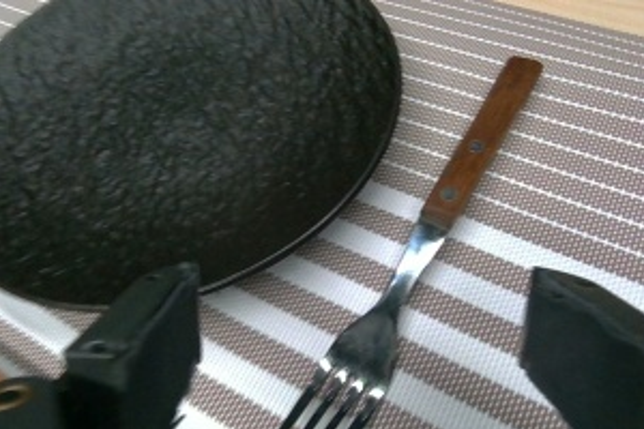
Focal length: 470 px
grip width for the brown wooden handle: 0.015 meters
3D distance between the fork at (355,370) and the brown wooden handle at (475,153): 0.098 meters
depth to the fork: 0.162 meters
